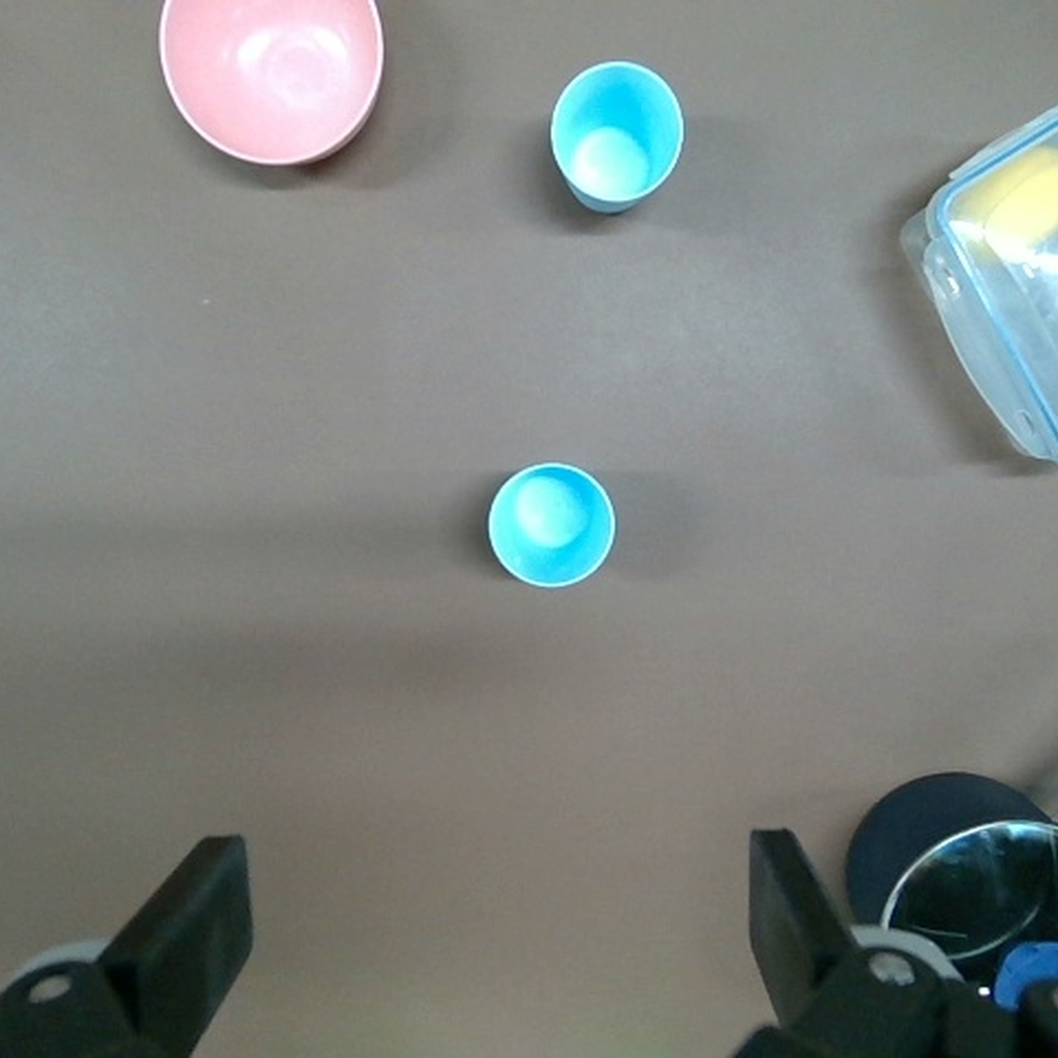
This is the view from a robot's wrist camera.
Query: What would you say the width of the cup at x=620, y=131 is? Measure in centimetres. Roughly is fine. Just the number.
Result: 8
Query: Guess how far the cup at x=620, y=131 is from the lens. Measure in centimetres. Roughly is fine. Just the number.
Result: 56
